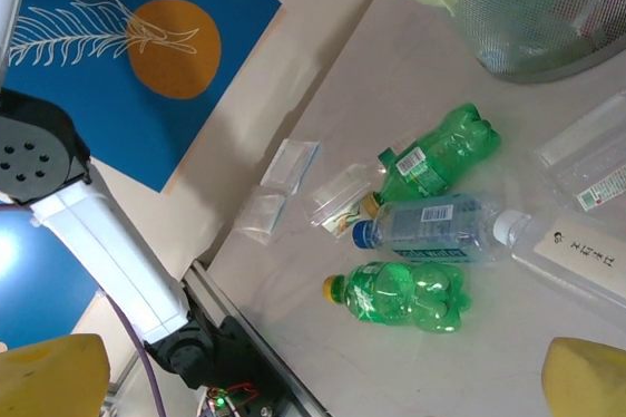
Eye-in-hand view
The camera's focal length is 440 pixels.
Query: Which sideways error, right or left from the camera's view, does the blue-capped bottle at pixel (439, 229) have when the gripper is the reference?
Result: Right
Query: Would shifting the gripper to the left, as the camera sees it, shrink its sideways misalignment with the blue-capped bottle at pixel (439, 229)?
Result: No
